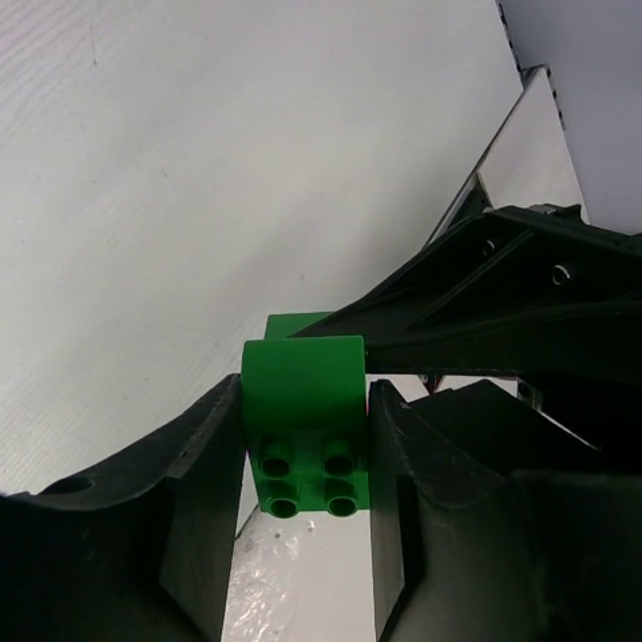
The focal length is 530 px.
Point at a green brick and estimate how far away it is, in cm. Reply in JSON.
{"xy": [304, 428], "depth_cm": 13.1}
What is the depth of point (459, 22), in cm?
49.0
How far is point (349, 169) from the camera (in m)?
0.422
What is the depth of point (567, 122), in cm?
65.6
